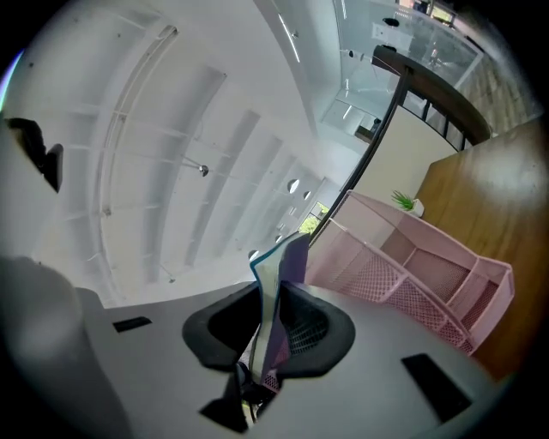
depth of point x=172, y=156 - 184.8 cm.
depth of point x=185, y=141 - 185.2 cm.
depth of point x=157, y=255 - 259.7 cm.
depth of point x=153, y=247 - 243.8 cm.
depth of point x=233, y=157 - 312.3 cm.
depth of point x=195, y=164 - 222.2 cm.
